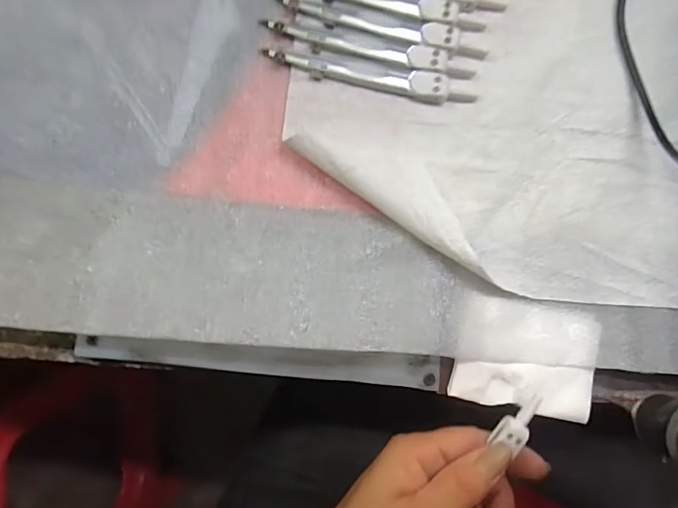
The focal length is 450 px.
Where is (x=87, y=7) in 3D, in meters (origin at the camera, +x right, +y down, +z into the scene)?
(-0.144, -0.143, 0.275)

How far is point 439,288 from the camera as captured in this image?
0.254m

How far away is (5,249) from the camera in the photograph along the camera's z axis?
263mm

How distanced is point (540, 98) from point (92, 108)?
269 mm

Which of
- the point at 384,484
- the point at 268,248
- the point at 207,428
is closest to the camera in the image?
the point at 384,484

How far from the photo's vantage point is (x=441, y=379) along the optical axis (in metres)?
0.263

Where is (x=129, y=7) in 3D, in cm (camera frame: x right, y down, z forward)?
(-12.1, -14.4, 27.5)

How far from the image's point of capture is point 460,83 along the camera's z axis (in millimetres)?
267

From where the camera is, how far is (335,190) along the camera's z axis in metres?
0.265

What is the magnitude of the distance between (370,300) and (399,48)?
154 millimetres

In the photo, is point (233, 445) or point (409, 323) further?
point (233, 445)

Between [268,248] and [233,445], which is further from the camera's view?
[233,445]

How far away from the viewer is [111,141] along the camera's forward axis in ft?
0.894

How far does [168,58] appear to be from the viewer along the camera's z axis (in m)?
0.274

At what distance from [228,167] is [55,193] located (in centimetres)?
9.6

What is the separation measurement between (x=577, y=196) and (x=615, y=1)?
0.132 metres

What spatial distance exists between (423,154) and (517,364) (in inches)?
5.45

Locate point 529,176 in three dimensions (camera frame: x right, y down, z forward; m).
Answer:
(0.118, -0.048, 0.265)

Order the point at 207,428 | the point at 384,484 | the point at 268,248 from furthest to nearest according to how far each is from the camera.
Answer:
the point at 207,428 → the point at 268,248 → the point at 384,484

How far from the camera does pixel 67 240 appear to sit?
0.856 feet

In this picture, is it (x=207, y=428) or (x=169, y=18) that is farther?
(x=207, y=428)

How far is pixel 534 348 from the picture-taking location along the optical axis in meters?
0.257
